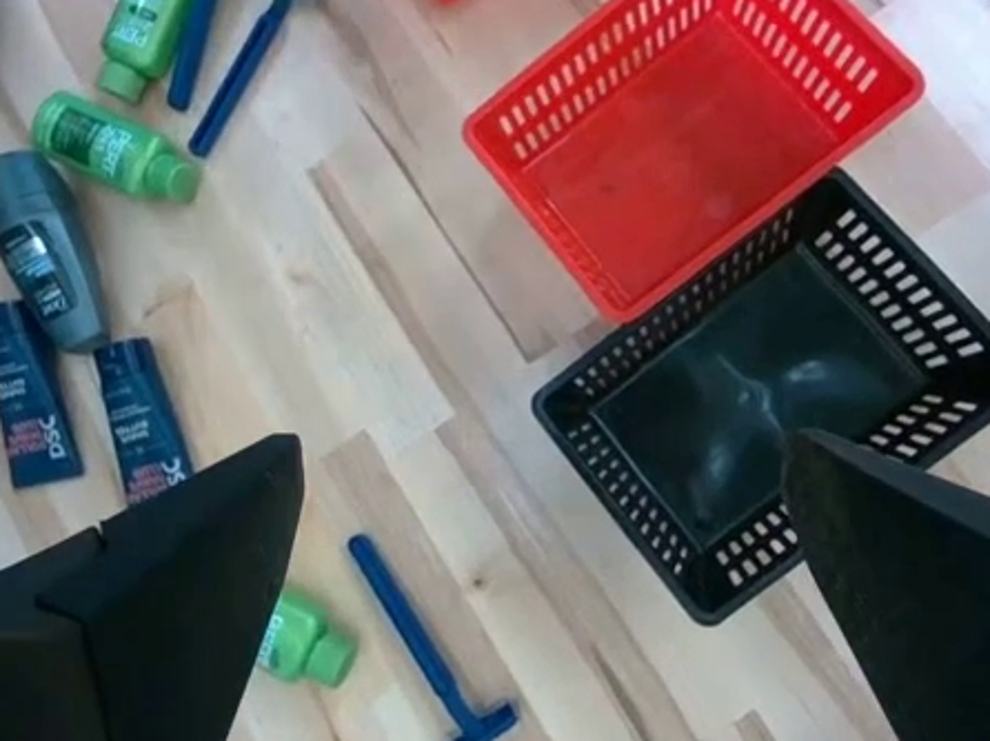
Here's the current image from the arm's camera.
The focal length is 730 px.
**Stitching this image onto the left end of a panorama, would the green bottle at 87,138 sit nearer the stitch line than the far edge?**
no

**In photo terms, if a rope tied to the green bottle at 87,138 is pulled rightwards, does the green bottle at 87,138 move toward the centre or away from the centre?**
toward the centre

